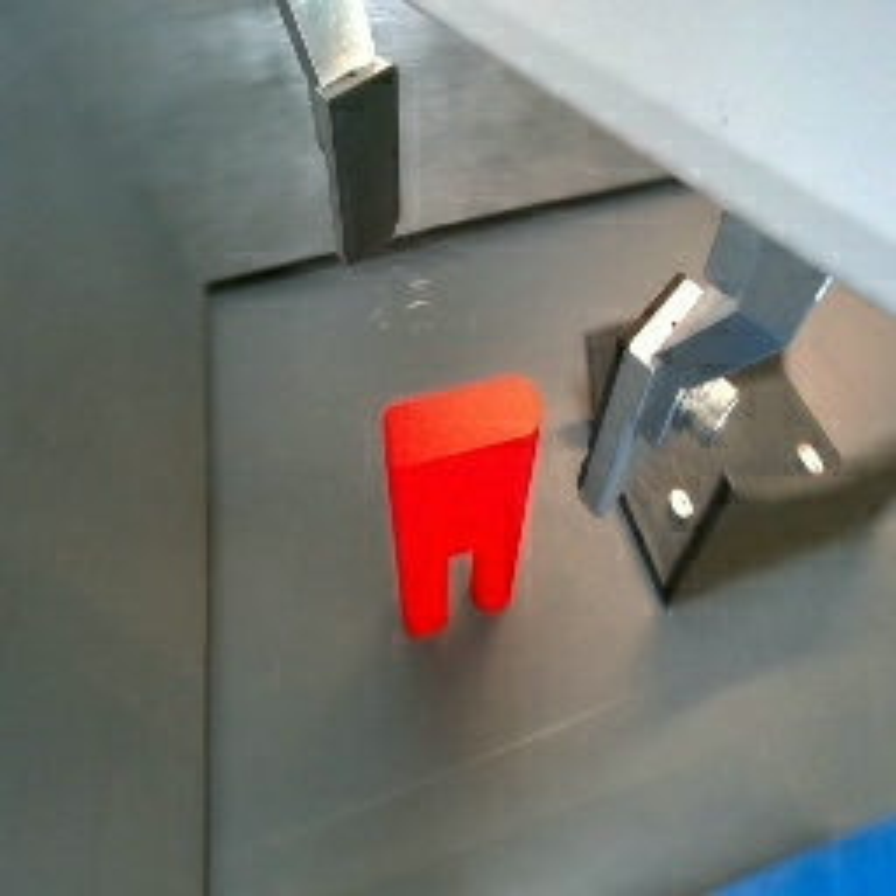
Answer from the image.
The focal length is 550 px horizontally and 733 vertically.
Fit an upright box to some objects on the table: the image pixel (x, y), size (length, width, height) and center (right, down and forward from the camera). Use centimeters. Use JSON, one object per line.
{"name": "red plastic block", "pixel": [456, 460], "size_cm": [5.1, 2.1, 10.1], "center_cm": [0.4, 2.5, 21.7]}

